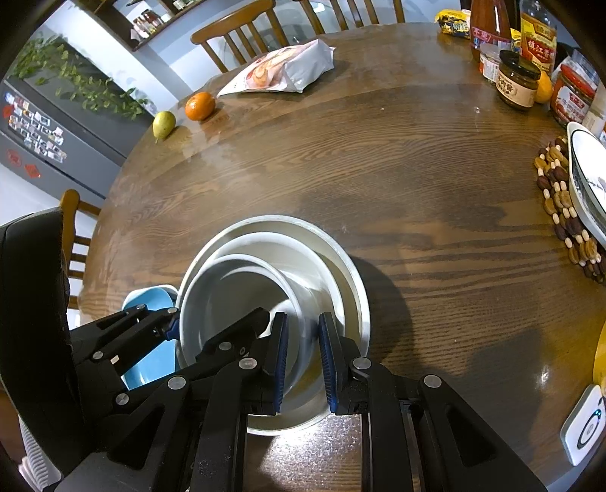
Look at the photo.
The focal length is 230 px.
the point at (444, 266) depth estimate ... 0.155m
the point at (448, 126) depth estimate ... 0.185m
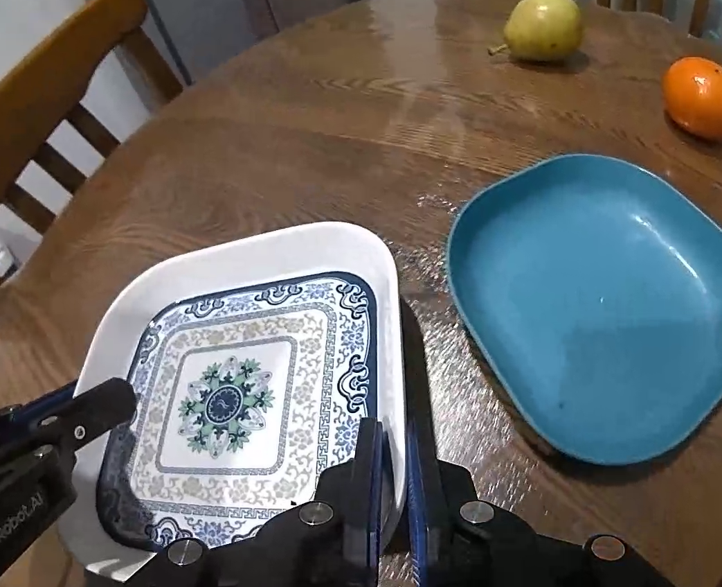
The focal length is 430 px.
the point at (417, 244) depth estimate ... 0.206m
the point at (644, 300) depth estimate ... 0.159m
